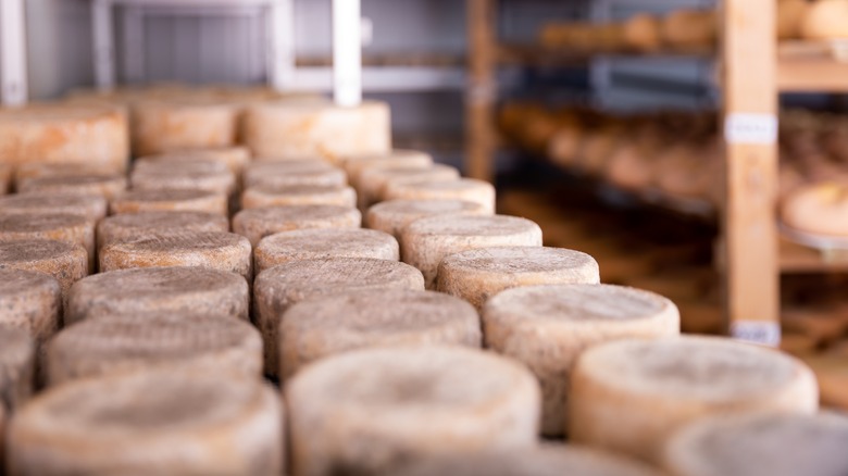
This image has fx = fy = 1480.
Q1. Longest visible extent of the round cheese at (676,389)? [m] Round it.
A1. Roughly 0.13 m.

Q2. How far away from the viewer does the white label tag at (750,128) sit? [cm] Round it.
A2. Roughly 197 cm.

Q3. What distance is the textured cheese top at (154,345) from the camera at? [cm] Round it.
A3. Roughly 88 cm.

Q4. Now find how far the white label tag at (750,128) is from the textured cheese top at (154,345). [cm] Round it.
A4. Roughly 126 cm.

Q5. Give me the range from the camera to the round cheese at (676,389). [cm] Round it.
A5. Roughly 80 cm.

